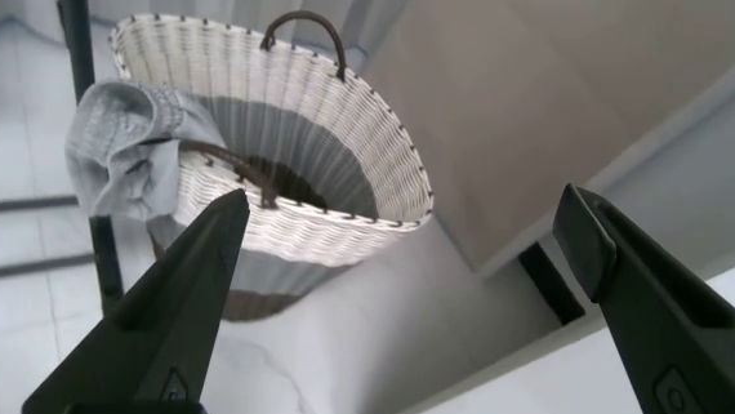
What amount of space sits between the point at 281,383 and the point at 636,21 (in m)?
1.028

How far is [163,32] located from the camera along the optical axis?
0.665 meters

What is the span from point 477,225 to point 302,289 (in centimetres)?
61.0

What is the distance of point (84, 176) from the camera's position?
0.536m

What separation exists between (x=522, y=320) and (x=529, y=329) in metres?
0.029

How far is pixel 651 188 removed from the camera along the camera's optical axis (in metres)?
0.902

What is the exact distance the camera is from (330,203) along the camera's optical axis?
2.905 feet

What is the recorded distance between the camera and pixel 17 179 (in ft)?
2.776

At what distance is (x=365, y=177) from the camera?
0.800 meters

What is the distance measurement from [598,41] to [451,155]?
0.462 meters

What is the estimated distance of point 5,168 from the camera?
2.785 feet

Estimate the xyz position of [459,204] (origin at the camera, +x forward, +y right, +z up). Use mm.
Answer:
(1216, 269, 7)

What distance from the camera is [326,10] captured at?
1449 millimetres

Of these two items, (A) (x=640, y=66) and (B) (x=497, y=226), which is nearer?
(A) (x=640, y=66)

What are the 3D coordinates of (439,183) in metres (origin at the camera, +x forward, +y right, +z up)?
(1.259, 0.215, 0.069)

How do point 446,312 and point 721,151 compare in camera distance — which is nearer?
point 721,151

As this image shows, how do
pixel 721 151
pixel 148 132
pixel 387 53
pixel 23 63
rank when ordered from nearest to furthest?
1. pixel 148 132
2. pixel 721 151
3. pixel 23 63
4. pixel 387 53

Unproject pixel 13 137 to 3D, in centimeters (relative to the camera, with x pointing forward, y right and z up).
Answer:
(89.2, -76.3, 15.0)

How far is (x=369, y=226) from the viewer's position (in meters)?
0.568

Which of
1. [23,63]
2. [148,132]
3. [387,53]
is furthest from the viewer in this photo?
[387,53]

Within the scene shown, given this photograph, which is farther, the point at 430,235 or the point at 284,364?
the point at 430,235

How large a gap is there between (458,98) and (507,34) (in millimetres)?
209

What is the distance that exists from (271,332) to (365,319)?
0.736 ft
